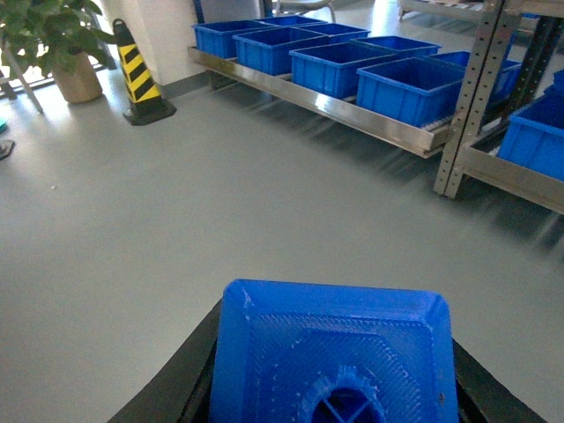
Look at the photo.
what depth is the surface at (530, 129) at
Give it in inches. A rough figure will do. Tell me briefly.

The surface at (530, 129) has a depth from the camera of 45 in.

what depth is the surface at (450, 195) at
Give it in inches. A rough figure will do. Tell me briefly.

The surface at (450, 195) has a depth from the camera of 65 in.

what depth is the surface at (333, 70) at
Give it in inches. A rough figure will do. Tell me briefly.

The surface at (333, 70) has a depth from the camera of 66 in.

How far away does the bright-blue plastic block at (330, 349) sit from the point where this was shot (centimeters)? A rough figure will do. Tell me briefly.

The z-distance from the camera to the bright-blue plastic block at (330, 349) is 6 cm.

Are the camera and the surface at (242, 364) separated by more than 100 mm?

no

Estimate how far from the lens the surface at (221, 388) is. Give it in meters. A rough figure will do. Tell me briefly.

Measured from the camera, the surface at (221, 388) is 0.06 m away.

